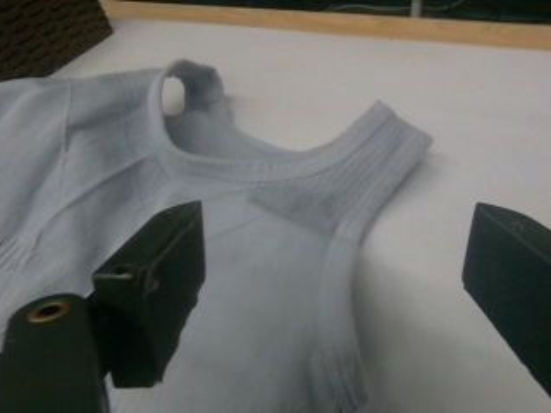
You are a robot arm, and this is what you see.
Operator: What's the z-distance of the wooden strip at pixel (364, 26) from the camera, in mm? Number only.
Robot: 450
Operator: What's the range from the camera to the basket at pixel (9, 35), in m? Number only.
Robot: 0.401
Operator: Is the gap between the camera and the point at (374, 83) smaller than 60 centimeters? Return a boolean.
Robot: True
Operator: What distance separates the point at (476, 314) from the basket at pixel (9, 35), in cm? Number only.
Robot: 49.2
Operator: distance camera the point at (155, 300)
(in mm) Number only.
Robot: 74
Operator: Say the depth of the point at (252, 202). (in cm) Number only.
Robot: 24.2
